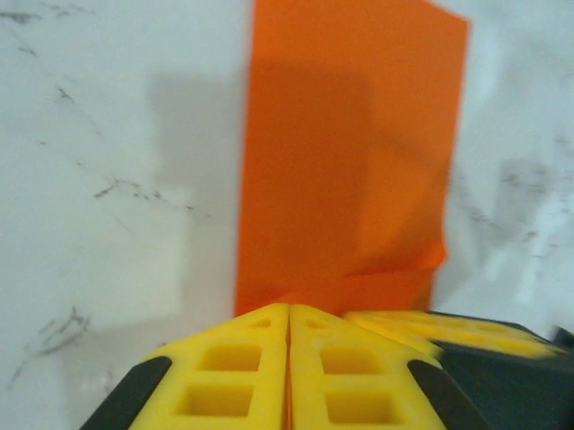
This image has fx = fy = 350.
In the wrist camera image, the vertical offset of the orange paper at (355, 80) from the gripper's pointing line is 5.4 centimetres up.
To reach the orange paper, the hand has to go right.
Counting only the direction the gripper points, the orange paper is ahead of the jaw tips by 5.6 centimetres.
